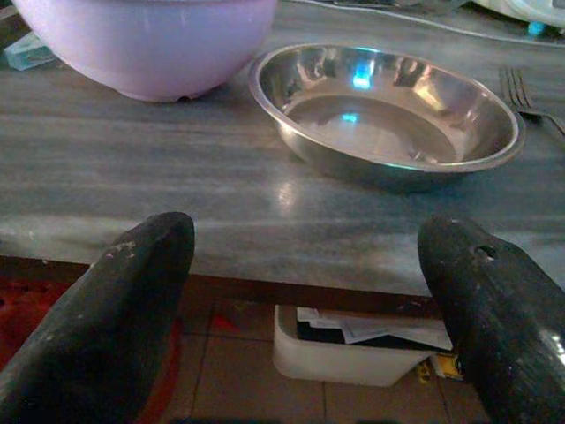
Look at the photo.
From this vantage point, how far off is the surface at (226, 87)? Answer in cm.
24.1 cm or so.

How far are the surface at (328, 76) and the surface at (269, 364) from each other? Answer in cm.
73.5 cm or so.

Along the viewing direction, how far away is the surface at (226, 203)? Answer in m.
Looks like 0.163 m.

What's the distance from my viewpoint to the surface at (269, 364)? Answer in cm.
It's 82.6 cm away.

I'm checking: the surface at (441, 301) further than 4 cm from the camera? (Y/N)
Y

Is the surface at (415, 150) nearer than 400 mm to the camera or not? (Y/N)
Y

